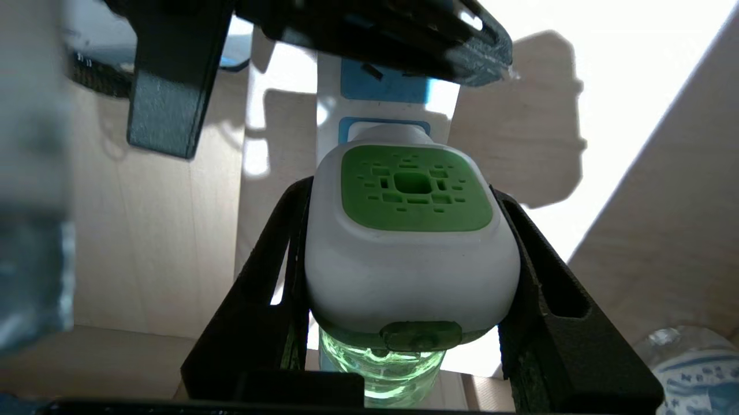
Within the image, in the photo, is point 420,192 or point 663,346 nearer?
point 420,192

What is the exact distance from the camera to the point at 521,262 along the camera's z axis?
0.085m

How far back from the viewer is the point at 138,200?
3.621 feet

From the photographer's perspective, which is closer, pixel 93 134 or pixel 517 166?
pixel 517 166

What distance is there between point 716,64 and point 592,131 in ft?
0.193

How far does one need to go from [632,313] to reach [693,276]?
43mm

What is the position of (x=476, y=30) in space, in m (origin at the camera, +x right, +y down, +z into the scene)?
(0.032, -0.054, 0.113)

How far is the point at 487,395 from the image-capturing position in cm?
28.3

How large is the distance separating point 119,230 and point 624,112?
133.4cm

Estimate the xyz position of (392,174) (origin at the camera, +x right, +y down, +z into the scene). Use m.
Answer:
(0.006, -0.008, 0.091)

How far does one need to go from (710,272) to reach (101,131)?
123.6cm

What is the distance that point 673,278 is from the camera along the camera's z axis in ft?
0.789

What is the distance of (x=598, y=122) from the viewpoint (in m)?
0.184

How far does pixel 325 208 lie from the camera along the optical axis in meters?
0.085

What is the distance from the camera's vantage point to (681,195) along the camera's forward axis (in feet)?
0.681

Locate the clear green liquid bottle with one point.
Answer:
(383,363)

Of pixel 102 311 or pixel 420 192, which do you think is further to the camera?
pixel 102 311

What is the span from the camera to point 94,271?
1.234 m
